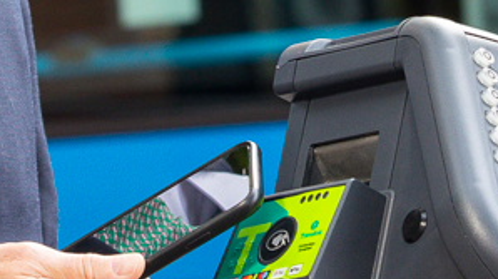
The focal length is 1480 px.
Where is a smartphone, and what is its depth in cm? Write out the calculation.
Location: (184, 211)
Endpoints: (66, 251), (259, 171)
Size in pixels = sqrt((259 - 66)**2 + (251 - 171)**2) = 209 px
Physical size ~ 14.4 cm
Depth = focal length * physical size / size in pixels = 1480 * 14.4 / 209 = 102.0 cm
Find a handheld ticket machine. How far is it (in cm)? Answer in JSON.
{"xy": [468, 214], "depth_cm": 96.5}
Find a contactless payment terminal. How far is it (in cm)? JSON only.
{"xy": [279, 239], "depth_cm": 101.9}
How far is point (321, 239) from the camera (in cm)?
98.5
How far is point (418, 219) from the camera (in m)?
0.997
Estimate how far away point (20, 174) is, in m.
1.162
